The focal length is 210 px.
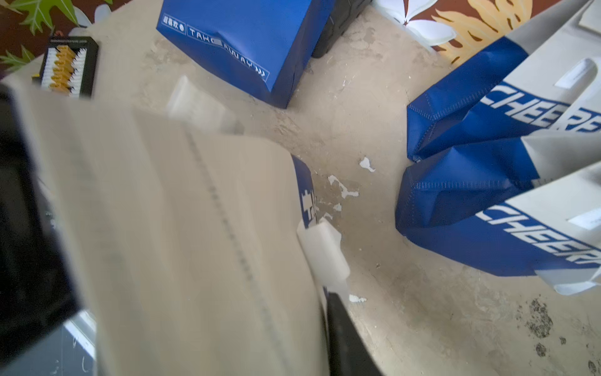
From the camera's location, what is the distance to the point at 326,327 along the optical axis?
0.086m

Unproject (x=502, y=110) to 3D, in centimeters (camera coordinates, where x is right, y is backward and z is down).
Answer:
(26.1, -27.0, -9.2)

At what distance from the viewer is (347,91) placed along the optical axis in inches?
17.06

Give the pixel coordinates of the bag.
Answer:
(195, 244)

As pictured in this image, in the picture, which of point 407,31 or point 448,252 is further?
point 407,31

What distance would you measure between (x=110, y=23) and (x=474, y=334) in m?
0.838

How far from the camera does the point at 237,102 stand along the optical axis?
397 millimetres

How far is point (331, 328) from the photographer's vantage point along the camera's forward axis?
78 millimetres

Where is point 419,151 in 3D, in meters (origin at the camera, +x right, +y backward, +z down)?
(0.220, -0.386, -0.062)

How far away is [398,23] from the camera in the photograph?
0.514 meters

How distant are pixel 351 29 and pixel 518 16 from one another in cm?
30.8

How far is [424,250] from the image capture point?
37.0 cm

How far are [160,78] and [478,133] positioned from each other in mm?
535

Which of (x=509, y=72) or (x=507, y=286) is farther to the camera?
(x=507, y=286)

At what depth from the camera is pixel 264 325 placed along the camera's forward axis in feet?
0.211

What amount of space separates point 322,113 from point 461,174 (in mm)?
247

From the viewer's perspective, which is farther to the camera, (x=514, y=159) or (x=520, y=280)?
(x=520, y=280)

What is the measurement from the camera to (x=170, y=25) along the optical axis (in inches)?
11.65
